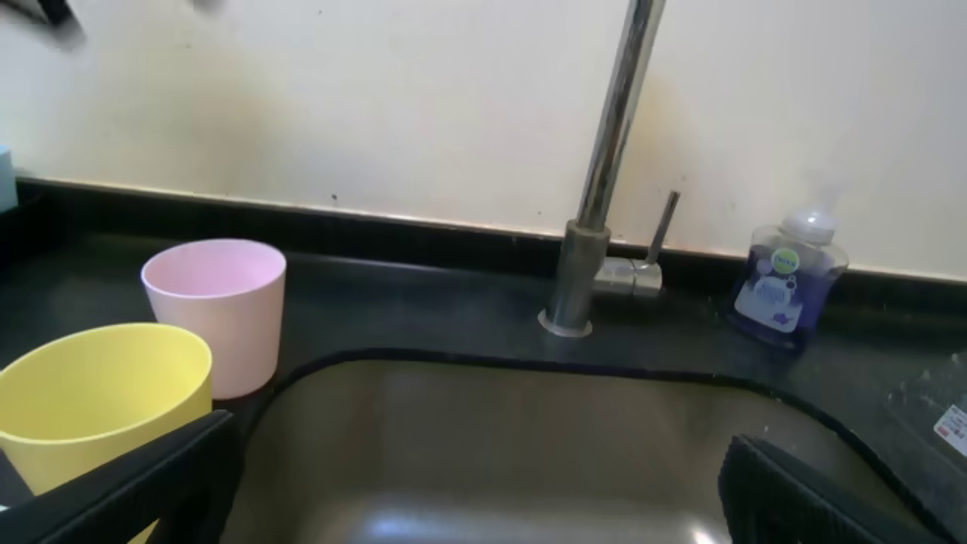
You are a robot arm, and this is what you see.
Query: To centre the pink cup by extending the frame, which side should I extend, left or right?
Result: Left.
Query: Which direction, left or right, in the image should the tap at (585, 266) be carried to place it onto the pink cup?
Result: Left.
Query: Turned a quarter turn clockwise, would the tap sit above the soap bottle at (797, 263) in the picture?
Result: Yes.
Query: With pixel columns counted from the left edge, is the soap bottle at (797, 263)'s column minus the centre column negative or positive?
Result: Positive.
